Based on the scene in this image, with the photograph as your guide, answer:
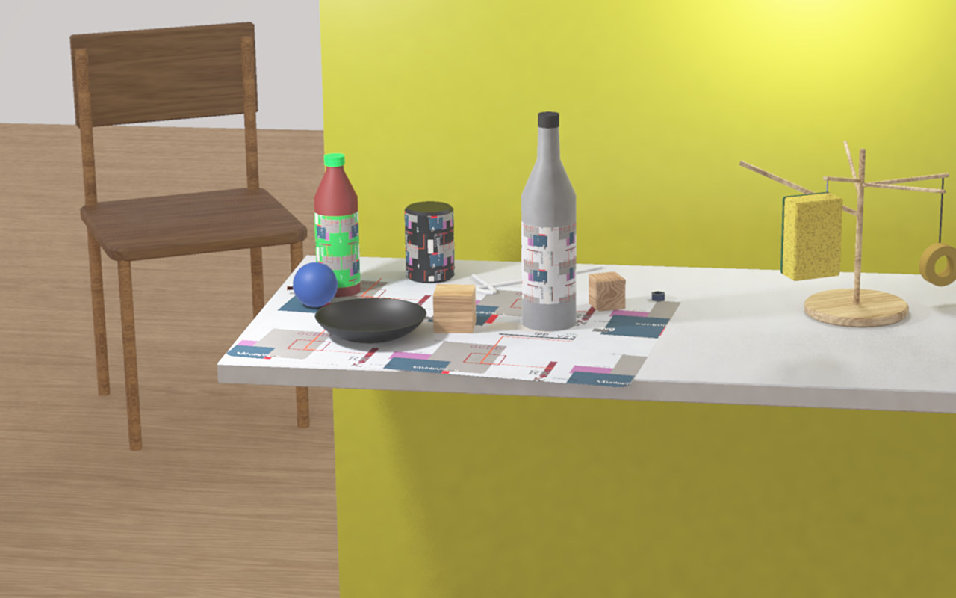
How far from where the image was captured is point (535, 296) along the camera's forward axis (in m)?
3.006

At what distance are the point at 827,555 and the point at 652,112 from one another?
807 mm

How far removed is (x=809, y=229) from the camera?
2.891 m

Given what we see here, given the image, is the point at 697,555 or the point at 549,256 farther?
the point at 697,555

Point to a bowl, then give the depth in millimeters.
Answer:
[370, 319], 3055 millimeters

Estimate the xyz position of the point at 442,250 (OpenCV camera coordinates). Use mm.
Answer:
(-53, -73, 3229)

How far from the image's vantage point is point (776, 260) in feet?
11.428

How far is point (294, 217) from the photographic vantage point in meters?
4.811

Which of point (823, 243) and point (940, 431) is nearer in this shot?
point (823, 243)

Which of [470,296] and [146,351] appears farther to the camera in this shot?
[146,351]

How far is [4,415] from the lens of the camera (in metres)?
4.954

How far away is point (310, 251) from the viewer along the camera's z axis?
20.405 feet

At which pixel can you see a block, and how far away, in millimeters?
(606, 291), 3094 millimeters

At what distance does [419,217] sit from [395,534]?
2.437 ft

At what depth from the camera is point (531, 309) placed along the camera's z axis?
3.017 m

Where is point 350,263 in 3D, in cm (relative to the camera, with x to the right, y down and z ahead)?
(-18.7, -5.2, 317.4)

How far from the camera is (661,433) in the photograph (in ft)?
11.816

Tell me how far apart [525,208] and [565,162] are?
0.521m

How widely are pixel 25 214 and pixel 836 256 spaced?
13.749 ft
